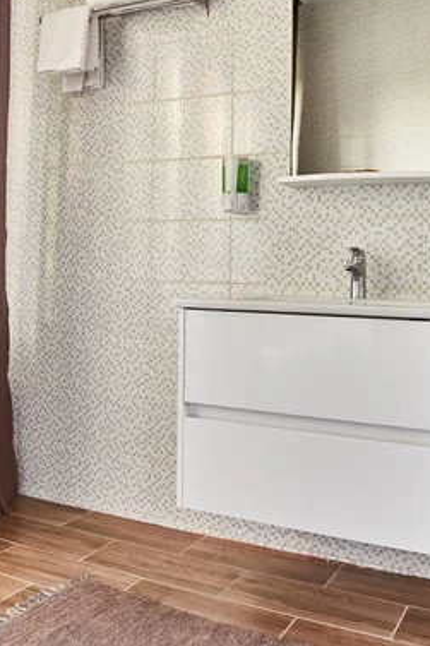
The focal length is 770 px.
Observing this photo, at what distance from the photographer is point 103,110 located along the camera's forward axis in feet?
8.90

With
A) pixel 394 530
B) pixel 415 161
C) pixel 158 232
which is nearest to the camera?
pixel 394 530

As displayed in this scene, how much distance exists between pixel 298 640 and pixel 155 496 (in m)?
0.90

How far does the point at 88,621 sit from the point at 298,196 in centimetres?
133

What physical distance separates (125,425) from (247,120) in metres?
1.12

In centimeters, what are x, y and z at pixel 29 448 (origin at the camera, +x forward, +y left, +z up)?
(293, 69, -47)

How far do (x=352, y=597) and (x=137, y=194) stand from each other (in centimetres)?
144

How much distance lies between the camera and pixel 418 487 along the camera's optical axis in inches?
70.7

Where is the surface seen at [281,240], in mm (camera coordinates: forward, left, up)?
(2397, -209, 258)

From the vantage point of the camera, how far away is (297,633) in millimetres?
1906

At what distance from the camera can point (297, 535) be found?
7.93 feet

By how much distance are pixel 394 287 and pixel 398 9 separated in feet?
2.64

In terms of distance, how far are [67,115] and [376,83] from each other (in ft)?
3.82

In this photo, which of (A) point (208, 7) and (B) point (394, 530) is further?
(A) point (208, 7)

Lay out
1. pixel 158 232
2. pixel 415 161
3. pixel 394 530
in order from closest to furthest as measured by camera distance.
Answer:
pixel 394 530 < pixel 415 161 < pixel 158 232

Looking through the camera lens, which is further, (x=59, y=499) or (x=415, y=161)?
(x=59, y=499)

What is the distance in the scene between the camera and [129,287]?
2680 mm

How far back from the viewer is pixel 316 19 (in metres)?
2.29

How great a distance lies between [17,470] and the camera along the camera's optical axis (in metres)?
2.95

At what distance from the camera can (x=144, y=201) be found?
2.64 metres

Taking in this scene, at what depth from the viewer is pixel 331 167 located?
89.8 inches

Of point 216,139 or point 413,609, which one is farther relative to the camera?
point 216,139

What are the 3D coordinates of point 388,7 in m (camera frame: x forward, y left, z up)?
(2.19, -0.51, 0.92)
